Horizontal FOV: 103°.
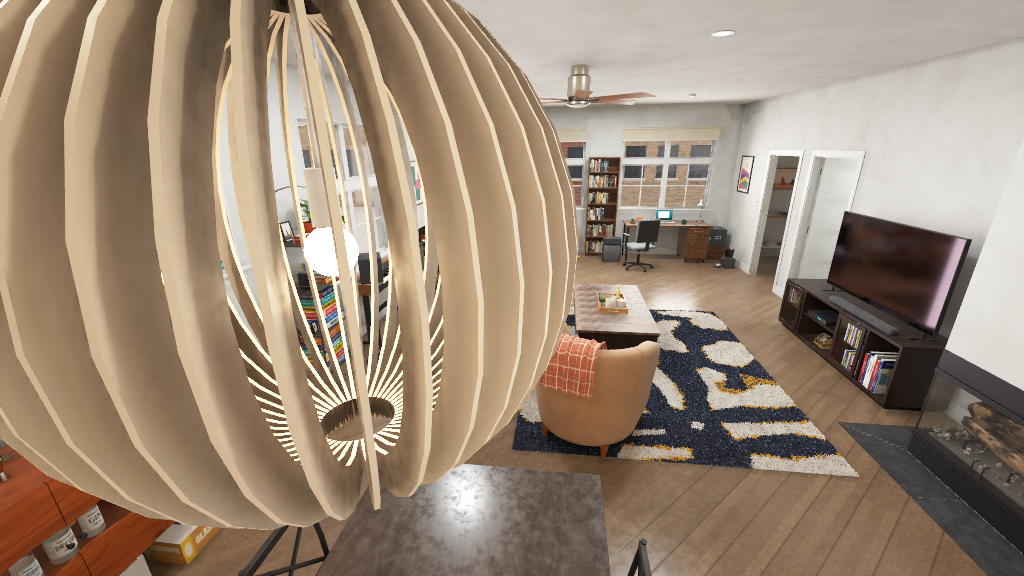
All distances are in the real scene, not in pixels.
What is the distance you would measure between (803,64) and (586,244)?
16.388 feet

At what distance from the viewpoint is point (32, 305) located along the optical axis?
0.858 feet

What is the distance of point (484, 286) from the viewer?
1.329 feet

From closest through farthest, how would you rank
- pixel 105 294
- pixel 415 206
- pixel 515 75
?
pixel 105 294
pixel 515 75
pixel 415 206

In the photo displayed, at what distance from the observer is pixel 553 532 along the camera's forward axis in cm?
161.6

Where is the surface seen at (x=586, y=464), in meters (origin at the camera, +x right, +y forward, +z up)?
(0.546, 2.992, -1.293)

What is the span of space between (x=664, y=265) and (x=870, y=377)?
14.490 ft

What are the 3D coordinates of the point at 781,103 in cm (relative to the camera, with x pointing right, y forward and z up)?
(420.1, 636.3, 287.6)

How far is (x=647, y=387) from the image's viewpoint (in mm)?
3099

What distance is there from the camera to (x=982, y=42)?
3.171 metres

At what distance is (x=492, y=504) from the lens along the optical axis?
1.747m

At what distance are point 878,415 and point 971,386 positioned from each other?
996 millimetres

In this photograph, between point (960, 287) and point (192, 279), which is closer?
point (192, 279)

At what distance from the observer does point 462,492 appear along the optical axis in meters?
1.810

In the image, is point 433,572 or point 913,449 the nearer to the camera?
point 433,572

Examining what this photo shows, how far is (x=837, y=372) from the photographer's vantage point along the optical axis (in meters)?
4.150

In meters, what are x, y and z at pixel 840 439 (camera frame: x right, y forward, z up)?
(2.584, 3.211, -1.192)

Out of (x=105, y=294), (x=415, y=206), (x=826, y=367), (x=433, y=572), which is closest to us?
(x=105, y=294)

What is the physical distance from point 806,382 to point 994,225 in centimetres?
197.3

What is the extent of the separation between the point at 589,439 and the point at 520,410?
2.676 ft

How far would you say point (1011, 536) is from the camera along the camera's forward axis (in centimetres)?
235.9

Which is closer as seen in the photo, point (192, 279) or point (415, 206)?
point (192, 279)

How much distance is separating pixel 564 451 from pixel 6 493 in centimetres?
283.5
